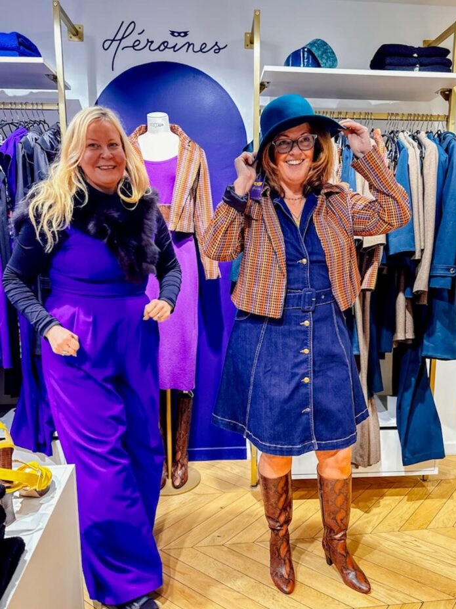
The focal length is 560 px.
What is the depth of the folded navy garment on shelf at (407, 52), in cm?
250.4
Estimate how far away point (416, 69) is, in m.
2.518
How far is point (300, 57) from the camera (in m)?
2.457
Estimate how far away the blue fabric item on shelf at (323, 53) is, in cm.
247.7
